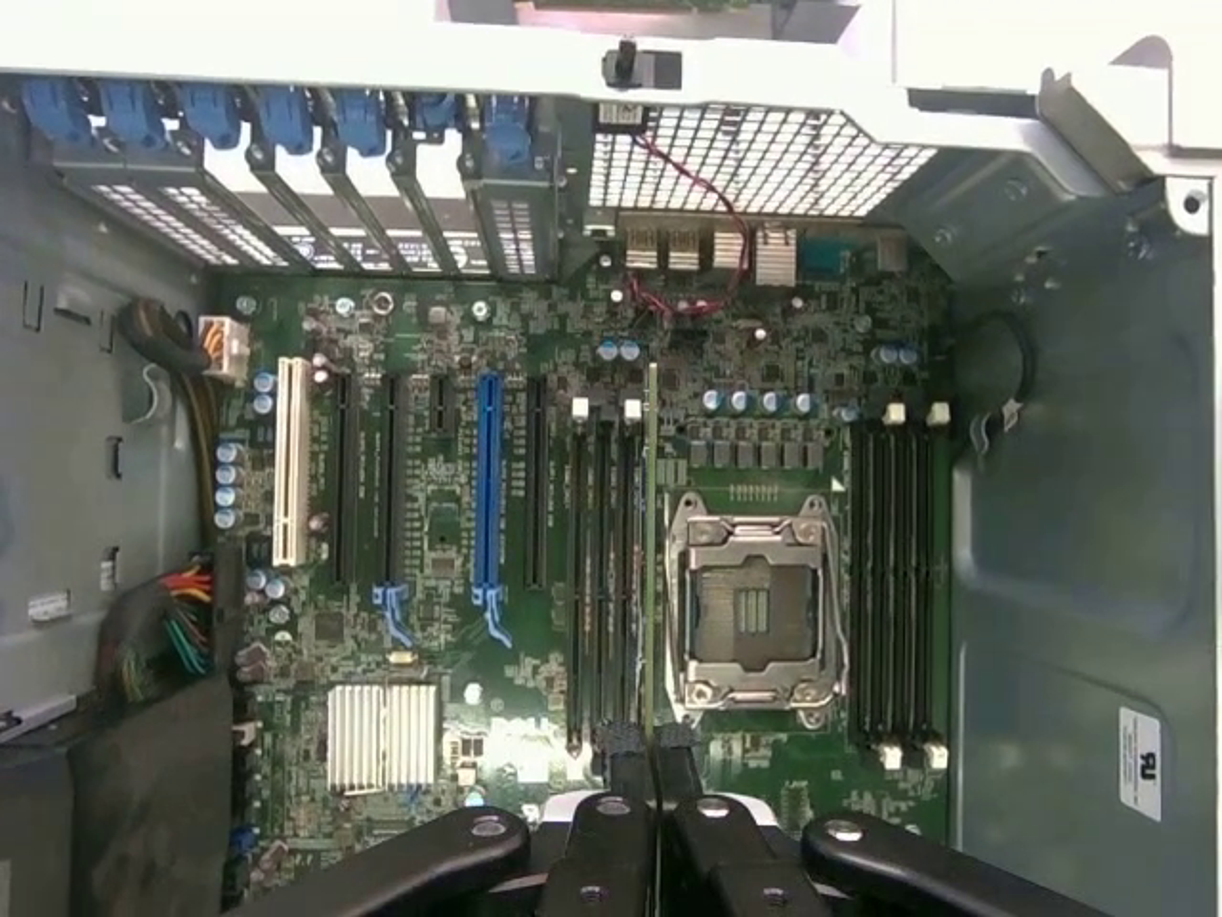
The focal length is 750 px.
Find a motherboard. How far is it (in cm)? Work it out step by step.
Pixel: (531, 514)
Opposite edges: (246, 583), (946, 550)
Apparent size = sqrt((946 - 246)**2 + (583 - 550)**2) = 701 px
Real size ~ 30.4 cm
Depth = focal length * real size / apparent size = 750 * 30.4 / 701 = 32.5 cm
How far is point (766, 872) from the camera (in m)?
0.082
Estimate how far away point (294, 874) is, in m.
0.317
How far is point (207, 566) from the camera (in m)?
0.296
